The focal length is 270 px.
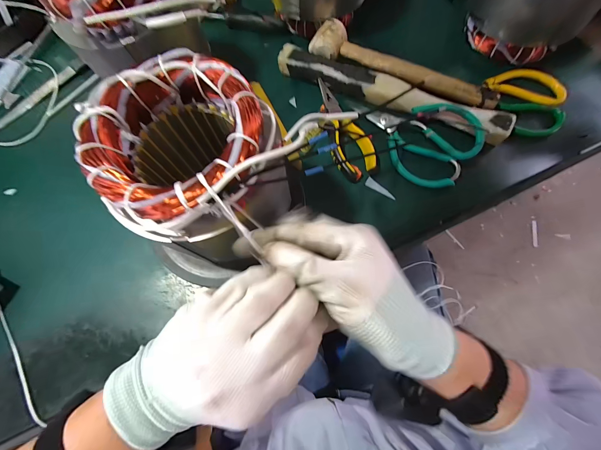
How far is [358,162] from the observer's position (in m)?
0.361

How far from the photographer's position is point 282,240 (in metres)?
0.190

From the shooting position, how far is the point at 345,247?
18.8 cm

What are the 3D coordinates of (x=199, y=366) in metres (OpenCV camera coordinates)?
(-0.054, 0.077, 0.146)

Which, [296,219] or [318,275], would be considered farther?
[296,219]

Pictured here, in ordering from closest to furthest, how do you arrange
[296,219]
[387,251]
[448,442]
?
[387,251]
[296,219]
[448,442]

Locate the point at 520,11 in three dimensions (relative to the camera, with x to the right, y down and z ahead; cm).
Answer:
(28.9, -28.2, 35.5)

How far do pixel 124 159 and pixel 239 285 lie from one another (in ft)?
0.458

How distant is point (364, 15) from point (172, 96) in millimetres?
391

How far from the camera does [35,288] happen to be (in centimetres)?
34.6

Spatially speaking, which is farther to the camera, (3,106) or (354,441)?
(3,106)

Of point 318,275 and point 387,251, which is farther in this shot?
point 387,251

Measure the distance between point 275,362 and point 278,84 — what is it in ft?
1.289

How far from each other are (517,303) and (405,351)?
1183mm

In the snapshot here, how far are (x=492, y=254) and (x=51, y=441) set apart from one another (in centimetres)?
136.4

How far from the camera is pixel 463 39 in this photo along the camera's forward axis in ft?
1.424

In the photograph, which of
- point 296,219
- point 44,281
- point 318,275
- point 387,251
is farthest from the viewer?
point 44,281

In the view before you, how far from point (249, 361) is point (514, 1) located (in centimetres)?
51.5

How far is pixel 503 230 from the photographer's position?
3.932ft

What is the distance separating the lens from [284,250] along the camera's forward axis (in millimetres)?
185

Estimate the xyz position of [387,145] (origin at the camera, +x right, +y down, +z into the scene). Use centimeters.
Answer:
(11.7, -10.8, 36.3)

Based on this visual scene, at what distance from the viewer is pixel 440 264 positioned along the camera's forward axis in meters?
1.157

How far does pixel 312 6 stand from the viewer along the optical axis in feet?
1.284
